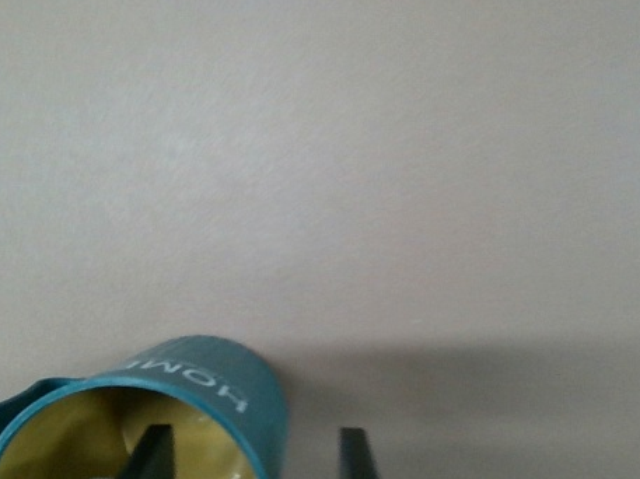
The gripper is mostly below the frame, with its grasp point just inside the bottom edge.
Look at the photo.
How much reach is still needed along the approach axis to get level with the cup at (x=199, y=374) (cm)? Around 1.3 centimetres forward.
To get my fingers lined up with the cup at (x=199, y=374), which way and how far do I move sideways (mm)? 20 millimetres left, more or less.
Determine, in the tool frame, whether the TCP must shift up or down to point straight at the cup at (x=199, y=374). It's up in the gripper's frame.
